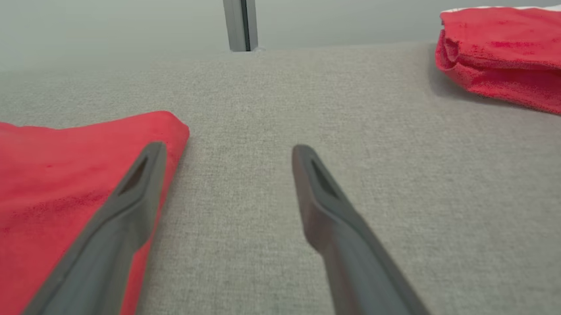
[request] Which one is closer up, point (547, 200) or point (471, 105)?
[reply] point (547, 200)
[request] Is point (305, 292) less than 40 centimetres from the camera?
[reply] Yep
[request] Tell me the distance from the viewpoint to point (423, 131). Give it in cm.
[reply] 25.1
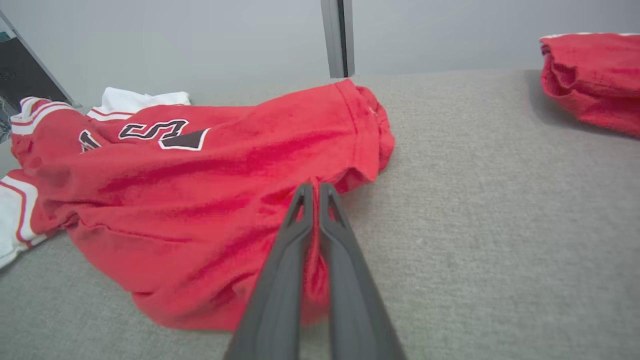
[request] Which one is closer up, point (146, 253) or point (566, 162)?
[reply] point (146, 253)
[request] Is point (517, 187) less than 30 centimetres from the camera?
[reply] Yep
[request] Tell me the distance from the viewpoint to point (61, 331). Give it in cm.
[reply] 13.5
